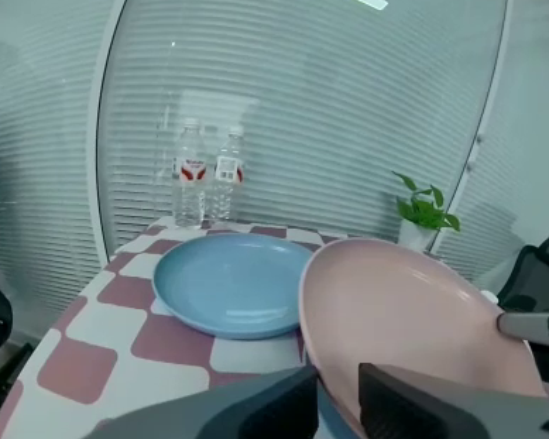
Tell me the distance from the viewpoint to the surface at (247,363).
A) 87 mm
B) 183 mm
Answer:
B)
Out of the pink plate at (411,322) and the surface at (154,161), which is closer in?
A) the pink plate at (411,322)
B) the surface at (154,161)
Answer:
A)
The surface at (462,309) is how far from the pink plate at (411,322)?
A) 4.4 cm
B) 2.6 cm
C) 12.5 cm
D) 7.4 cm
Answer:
D)
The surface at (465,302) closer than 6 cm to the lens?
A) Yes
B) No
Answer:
B)
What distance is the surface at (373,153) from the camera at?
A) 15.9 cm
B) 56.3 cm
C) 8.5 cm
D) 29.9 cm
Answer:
B)
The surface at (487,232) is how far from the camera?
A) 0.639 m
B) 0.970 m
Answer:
A)
